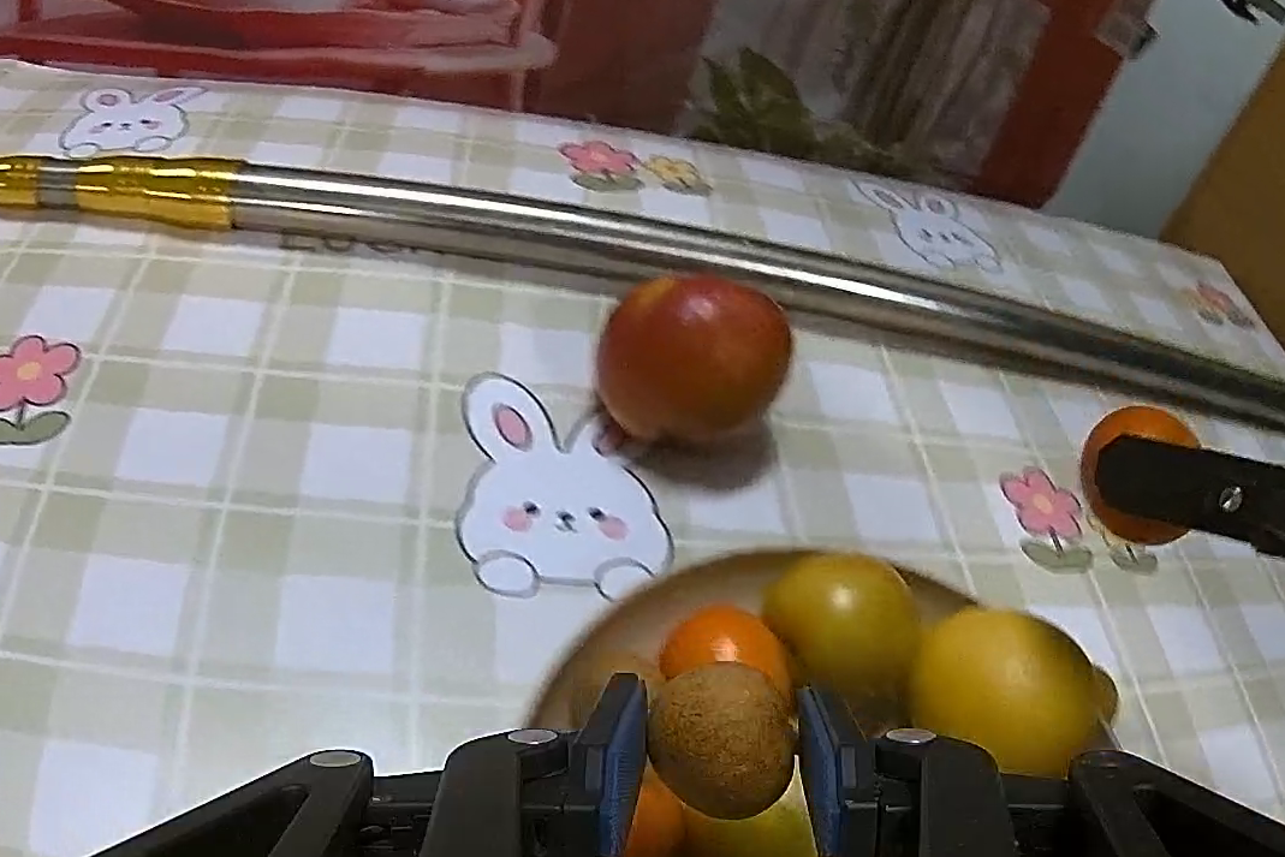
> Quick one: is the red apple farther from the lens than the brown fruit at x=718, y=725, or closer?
Farther
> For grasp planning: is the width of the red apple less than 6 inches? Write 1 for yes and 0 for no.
1
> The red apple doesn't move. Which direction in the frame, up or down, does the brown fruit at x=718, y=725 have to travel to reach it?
Up
